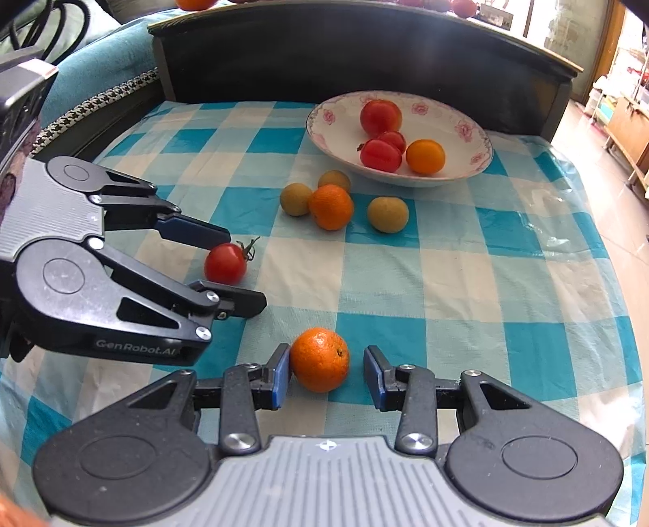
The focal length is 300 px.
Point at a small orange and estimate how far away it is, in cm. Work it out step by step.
Pixel: (319, 355)
Endpoints: (302, 333), (338, 386)
Span in pixels = √((338 - 302)² + (386 - 333)²) = 64 px
Physical span ≈ 2.9 cm
Distance = focal length · physical span / span in pixels = 300 · 2.9 / 64 = 13.6 cm
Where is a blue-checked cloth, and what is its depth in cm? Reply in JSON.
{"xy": [497, 279], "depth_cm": 19.6}
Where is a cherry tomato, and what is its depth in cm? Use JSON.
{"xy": [379, 154], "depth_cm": 23.4}
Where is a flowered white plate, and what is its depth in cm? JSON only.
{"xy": [334, 129], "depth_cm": 28.6}
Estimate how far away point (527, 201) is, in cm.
24.0
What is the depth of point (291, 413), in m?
0.15
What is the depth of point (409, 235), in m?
0.22
